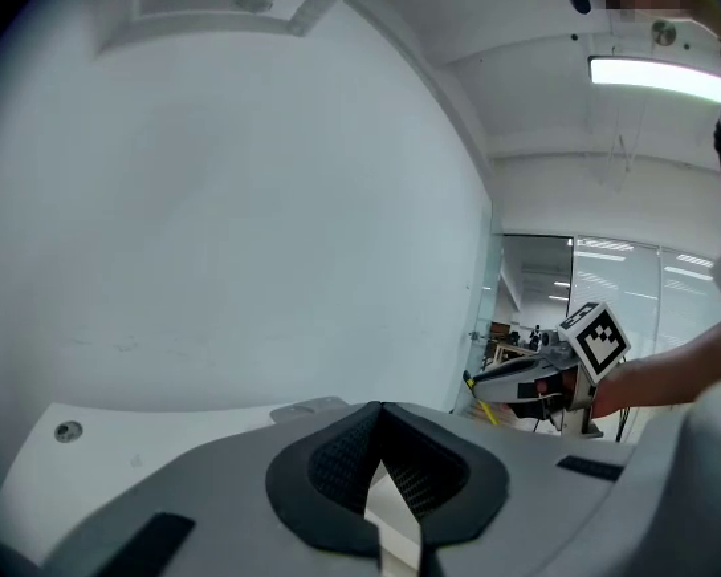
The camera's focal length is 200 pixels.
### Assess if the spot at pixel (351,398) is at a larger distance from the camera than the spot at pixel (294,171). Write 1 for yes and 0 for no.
1

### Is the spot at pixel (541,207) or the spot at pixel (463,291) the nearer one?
the spot at pixel (463,291)

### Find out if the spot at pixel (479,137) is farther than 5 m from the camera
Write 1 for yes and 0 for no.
0

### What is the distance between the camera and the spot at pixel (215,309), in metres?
0.46 m

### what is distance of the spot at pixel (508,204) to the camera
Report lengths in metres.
2.15 m

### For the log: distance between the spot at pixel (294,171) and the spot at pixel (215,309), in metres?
0.45 m

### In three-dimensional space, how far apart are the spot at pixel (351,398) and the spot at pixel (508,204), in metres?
2.88 m

